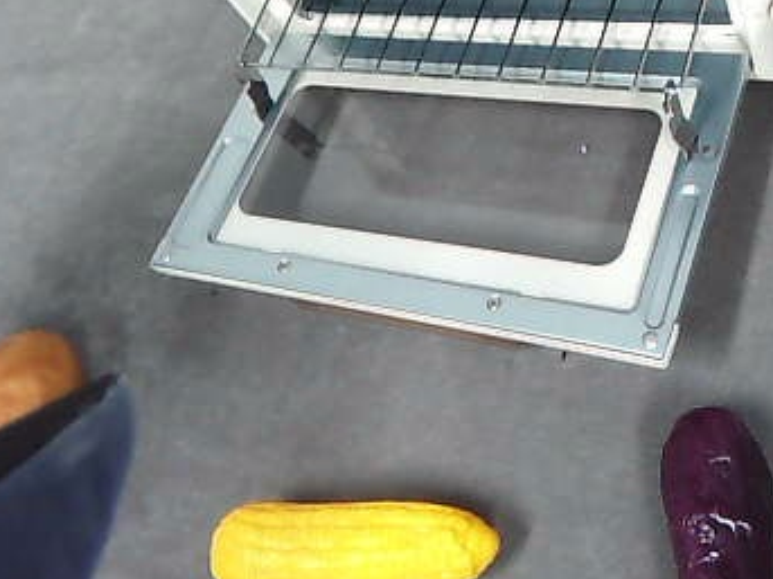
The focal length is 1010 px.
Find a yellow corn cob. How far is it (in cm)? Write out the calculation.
Pixel: (366, 550)
Opposite edges: (210, 554), (494, 554)
Apparent size = 494 - 210 = 284 px
Physical size: about 12.9 cm
Depth = focal length * physical size / apparent size = 1010 * 12.9 / 284 = 45.9 cm
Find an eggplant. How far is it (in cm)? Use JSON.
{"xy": [715, 476], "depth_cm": 39.7}
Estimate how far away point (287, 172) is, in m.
0.609
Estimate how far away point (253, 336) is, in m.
0.557
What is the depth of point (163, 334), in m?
0.580
